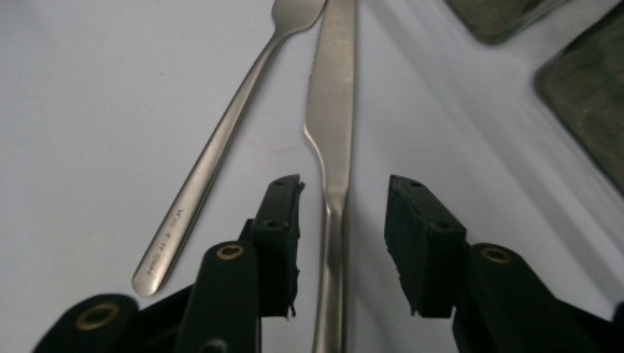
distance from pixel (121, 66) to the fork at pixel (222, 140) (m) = 0.063
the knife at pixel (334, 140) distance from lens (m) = 0.137
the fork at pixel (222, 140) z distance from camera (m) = 0.140
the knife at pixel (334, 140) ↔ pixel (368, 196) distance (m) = 0.028
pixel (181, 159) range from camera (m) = 0.140
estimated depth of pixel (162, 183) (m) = 0.139
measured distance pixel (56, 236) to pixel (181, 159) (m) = 0.063
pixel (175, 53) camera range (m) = 0.149
